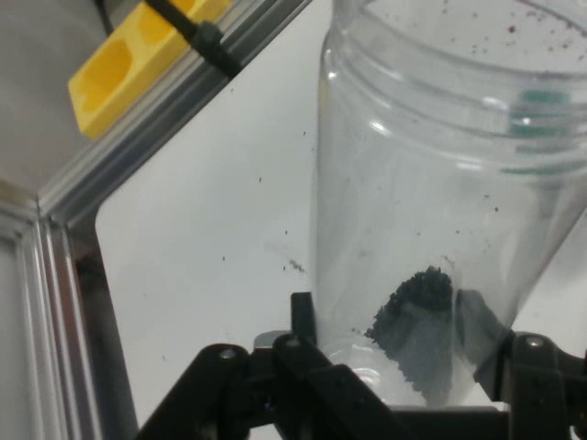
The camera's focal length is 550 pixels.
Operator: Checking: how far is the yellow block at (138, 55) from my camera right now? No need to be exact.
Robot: approx. 85 centimetres
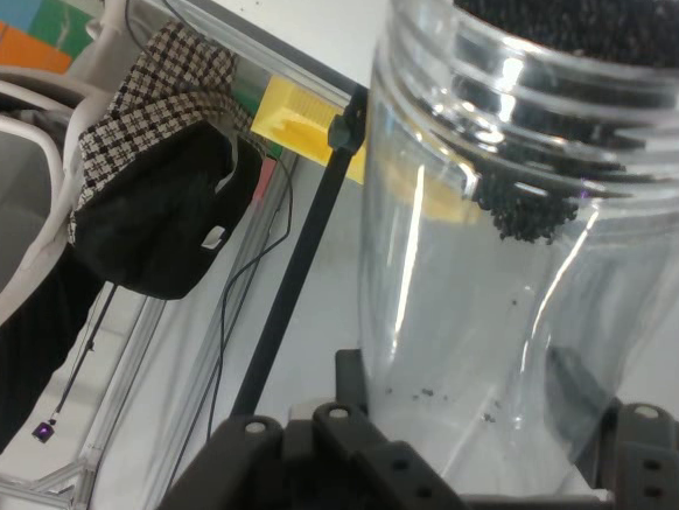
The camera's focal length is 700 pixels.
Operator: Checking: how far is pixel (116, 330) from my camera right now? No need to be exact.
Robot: approx. 331 centimetres
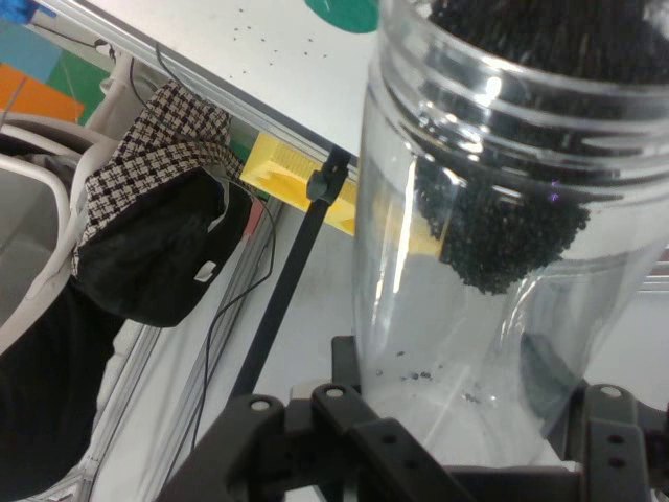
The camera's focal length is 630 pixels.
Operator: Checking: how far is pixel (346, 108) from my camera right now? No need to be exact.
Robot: approx. 57 centimetres
